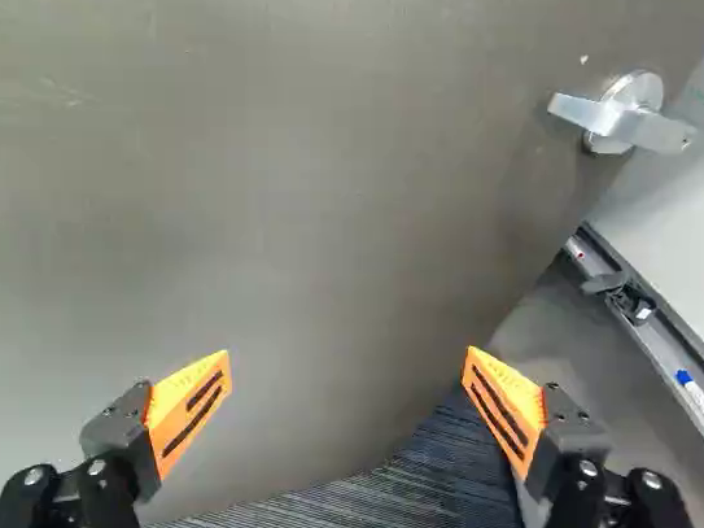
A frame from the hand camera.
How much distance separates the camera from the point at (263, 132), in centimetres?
25.3
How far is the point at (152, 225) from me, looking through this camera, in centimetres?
27.0
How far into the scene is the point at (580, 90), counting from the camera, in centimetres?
31.5
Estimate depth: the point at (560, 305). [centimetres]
117.1
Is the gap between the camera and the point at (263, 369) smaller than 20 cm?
No
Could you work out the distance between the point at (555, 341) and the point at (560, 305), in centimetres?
14.4
